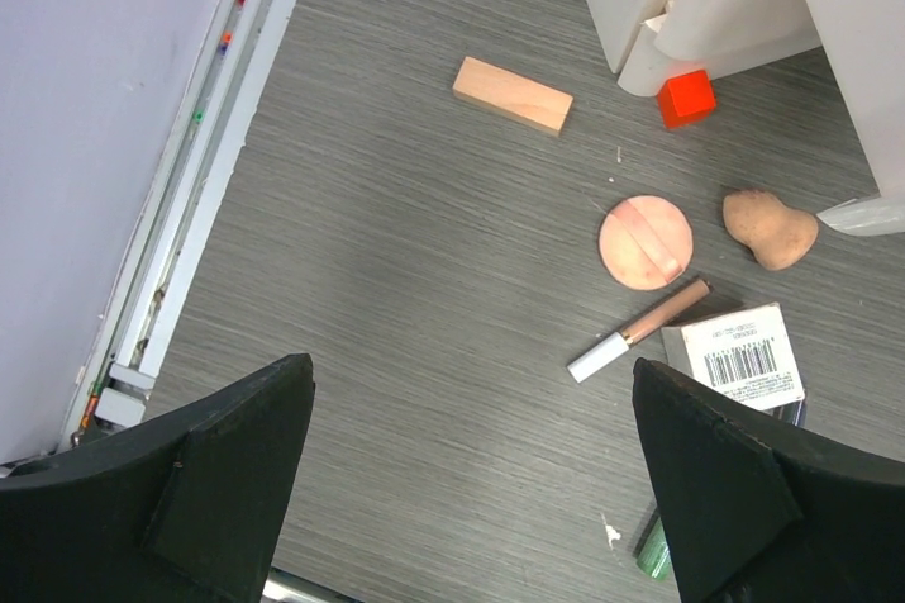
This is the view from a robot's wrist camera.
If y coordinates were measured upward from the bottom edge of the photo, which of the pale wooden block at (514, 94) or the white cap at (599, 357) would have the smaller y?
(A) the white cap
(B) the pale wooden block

(A)

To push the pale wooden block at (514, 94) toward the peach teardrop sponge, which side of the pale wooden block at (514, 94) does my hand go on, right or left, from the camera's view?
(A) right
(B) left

(B)

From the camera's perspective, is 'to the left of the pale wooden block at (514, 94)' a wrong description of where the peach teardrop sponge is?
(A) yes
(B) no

(A)

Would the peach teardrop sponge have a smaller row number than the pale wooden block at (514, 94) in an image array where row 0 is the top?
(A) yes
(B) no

(B)

